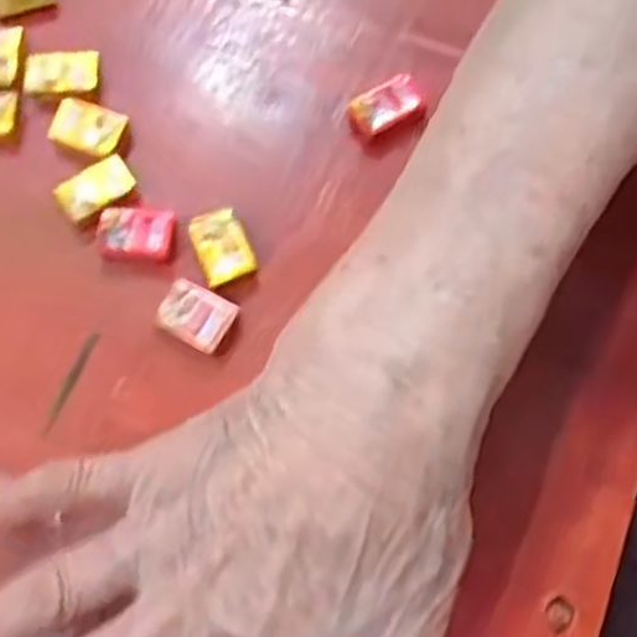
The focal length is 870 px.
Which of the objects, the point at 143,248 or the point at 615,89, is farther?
the point at 143,248

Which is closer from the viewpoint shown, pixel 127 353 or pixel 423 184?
pixel 423 184

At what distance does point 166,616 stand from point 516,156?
14.9 cm

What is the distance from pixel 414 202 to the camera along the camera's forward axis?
229mm

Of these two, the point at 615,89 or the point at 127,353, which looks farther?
the point at 127,353

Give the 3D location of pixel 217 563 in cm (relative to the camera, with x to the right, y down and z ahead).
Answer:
(-2.6, 6.2, 22.2)

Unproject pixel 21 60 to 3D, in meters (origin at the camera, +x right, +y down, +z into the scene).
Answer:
(-0.110, -0.096, 0.319)

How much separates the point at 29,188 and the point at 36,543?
0.415ft

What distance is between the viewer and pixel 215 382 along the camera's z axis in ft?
0.937

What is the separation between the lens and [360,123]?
31.4 cm

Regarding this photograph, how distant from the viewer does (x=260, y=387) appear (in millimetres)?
227

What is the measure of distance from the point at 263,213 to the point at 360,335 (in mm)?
101

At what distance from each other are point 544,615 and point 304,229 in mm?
146

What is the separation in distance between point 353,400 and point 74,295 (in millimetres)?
126

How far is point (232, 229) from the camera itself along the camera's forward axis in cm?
29.8

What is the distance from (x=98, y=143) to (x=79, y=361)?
0.080m

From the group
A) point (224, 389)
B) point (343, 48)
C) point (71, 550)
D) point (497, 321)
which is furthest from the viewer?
point (343, 48)

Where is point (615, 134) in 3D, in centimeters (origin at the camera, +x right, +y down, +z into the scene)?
(7.8, -4.8, 22.8)

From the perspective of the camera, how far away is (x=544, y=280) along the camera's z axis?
22.0cm

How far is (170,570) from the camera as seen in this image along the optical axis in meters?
0.228

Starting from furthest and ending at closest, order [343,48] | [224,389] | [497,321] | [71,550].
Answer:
1. [343,48]
2. [224,389]
3. [71,550]
4. [497,321]

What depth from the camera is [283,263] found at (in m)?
0.298

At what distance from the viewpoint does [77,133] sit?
12.23 inches
